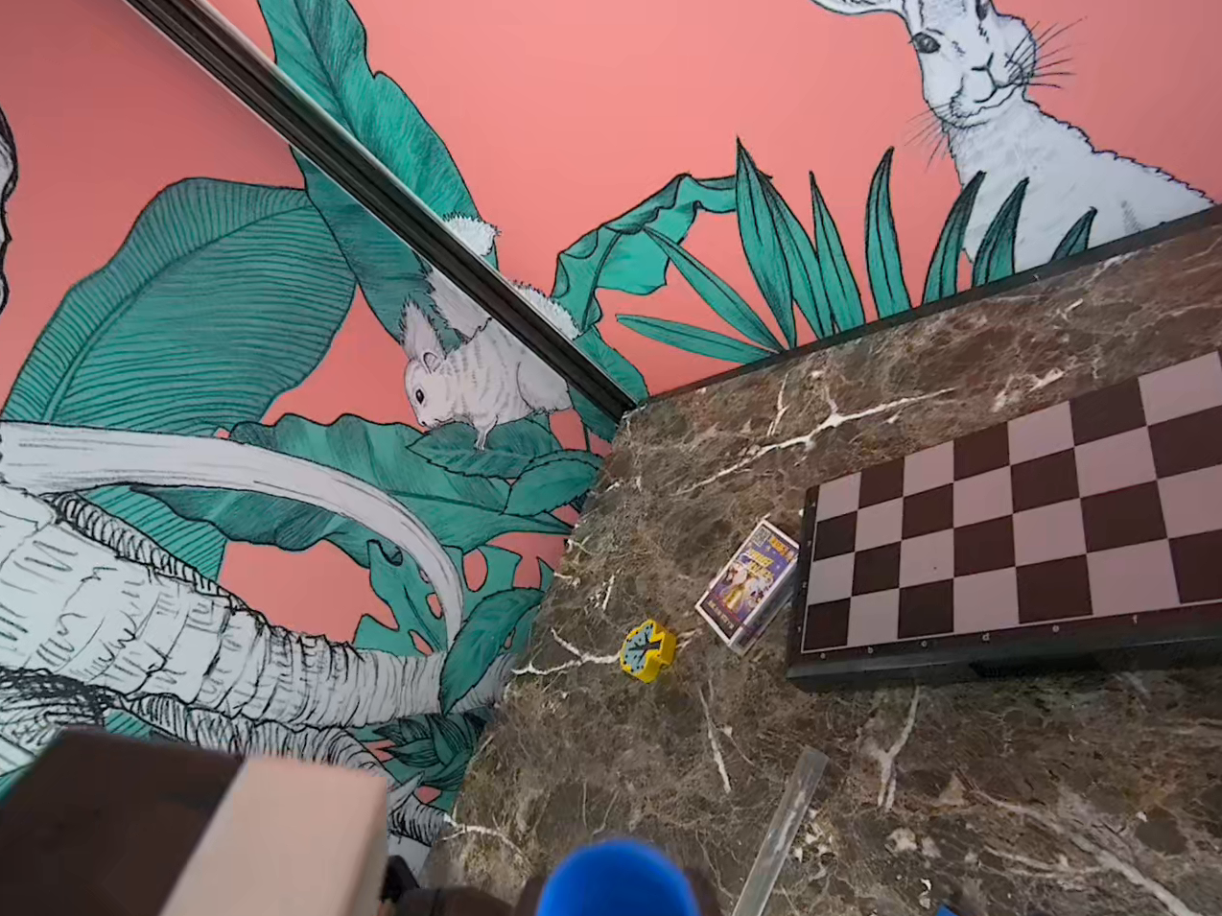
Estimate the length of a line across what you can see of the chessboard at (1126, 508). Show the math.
Physical size ≈ 14.4 cm
Opposite edges: (1115, 383), (1140, 667)
Size in the image = sqrt((1140 - 1115)^2 + (667 - 383)^2) = 285 px
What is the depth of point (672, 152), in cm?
54.4
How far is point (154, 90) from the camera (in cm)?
61.8
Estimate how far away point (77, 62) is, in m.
0.58
